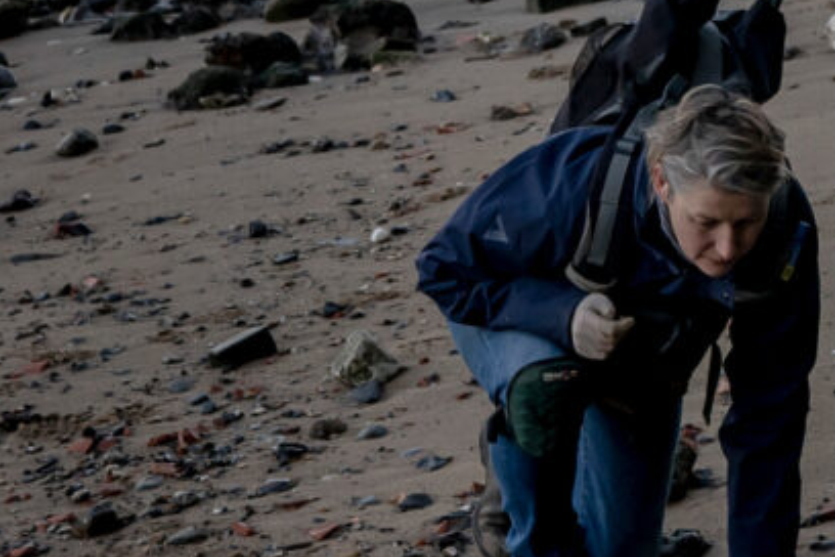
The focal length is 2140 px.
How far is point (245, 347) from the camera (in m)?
5.988
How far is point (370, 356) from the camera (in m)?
5.664
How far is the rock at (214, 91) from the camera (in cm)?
905.5
